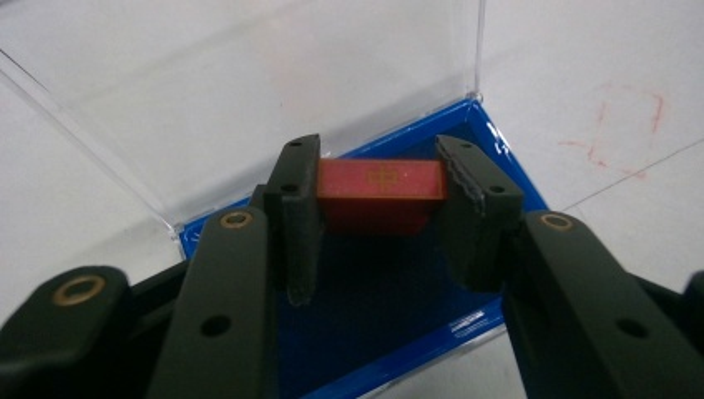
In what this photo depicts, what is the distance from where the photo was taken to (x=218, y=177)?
164 millimetres

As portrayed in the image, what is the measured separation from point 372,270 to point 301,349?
3.8 cm

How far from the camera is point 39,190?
0.548 ft

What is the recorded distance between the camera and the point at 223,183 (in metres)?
0.163

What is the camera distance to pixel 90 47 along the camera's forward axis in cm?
19.0

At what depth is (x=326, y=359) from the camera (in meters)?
0.125

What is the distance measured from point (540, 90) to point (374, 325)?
0.429ft

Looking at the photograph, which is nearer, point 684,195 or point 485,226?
point 485,226

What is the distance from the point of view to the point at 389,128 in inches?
6.57

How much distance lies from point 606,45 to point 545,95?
4.3 centimetres

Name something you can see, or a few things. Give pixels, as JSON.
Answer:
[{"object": "small red block", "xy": [381, 193]}]

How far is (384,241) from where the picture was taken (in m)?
0.136

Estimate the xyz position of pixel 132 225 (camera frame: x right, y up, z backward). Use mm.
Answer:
(-98, -11, -159)

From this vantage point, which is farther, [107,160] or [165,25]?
[165,25]

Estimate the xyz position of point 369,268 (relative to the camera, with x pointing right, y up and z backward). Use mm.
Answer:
(6, -25, -133)

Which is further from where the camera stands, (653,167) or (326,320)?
(653,167)

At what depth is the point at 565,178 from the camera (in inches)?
6.07

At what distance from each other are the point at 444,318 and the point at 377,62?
122mm
